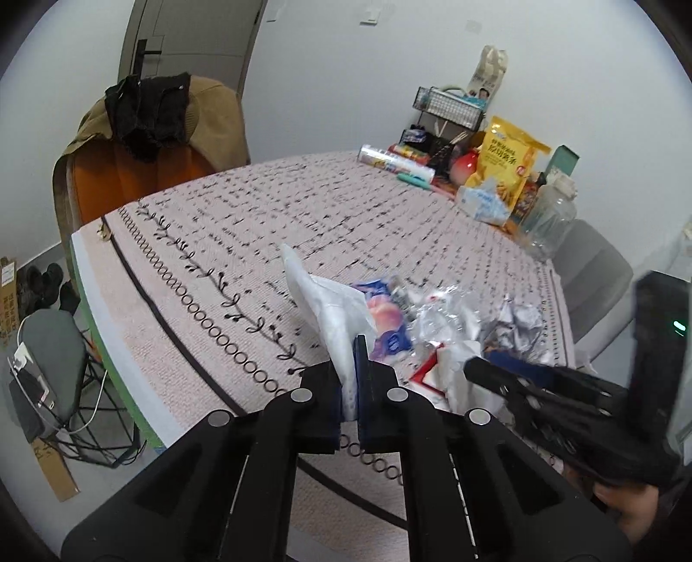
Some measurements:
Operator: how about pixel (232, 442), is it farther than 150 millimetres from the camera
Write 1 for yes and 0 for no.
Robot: 0
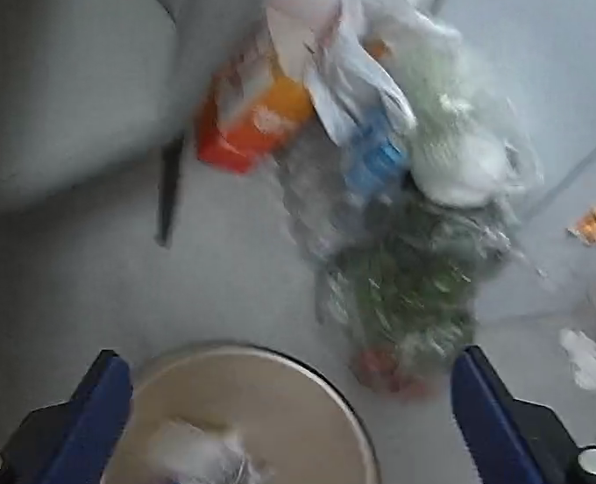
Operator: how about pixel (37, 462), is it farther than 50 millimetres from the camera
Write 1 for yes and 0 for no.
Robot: 1
